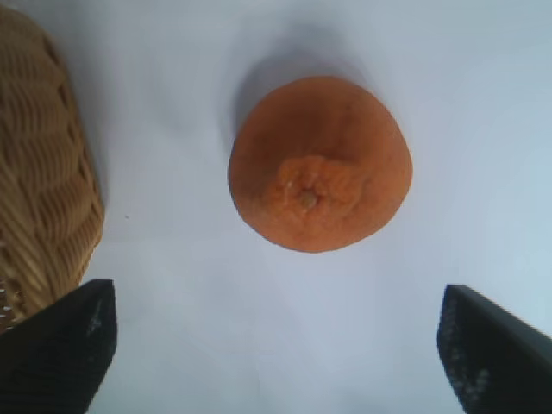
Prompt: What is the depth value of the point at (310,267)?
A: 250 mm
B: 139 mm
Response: A

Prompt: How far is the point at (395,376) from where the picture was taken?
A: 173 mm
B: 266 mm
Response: B

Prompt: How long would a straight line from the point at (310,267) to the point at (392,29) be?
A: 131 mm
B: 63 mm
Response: A

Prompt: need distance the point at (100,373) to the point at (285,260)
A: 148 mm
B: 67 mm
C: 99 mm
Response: A

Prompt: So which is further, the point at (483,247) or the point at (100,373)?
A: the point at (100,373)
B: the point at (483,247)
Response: B

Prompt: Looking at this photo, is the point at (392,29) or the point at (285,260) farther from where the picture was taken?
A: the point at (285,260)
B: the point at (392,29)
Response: A

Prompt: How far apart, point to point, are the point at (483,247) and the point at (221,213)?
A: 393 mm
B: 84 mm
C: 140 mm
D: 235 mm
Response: C

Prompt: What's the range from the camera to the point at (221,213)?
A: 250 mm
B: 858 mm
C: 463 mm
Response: A

